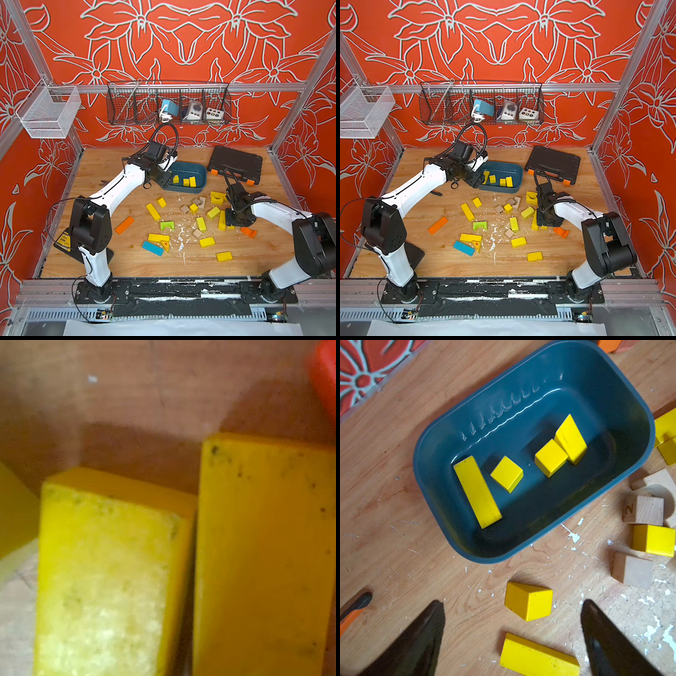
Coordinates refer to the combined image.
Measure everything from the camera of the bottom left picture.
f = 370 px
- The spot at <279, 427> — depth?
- 8.1 cm
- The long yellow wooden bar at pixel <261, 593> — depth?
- 7.7 cm
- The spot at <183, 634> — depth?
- 9.6 cm
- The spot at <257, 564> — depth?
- 7.6 cm
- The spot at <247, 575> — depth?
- 7.7 cm
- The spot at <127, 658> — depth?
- 8.9 cm
